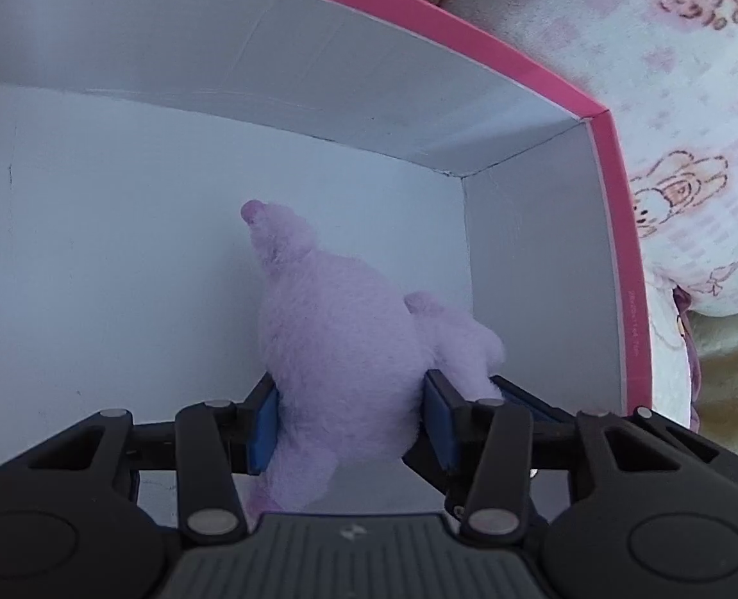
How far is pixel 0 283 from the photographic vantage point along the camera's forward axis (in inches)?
5.72

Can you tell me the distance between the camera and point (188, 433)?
8.7 centimetres

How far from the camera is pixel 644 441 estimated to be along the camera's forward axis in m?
0.081

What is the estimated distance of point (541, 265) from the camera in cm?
23.4

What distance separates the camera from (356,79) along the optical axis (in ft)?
0.599

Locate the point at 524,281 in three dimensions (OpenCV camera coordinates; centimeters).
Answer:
(8.2, -0.9, 24.2)

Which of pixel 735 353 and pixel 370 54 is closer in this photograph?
pixel 370 54

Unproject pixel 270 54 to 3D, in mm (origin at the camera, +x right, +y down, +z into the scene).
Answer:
(-37, -92, 162)

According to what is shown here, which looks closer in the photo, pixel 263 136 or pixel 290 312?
pixel 290 312

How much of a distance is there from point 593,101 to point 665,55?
50 millimetres

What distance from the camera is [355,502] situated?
0.714ft

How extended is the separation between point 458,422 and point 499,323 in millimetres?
159

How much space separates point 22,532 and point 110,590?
0.062 ft

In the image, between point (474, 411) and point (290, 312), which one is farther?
point (290, 312)

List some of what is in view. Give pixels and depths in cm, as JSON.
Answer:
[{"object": "lilac plush toy", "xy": [345, 350], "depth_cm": 12.7}]

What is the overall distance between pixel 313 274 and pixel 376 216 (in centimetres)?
11.4

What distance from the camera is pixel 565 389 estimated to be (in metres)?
0.214

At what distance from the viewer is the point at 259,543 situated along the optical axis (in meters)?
0.058
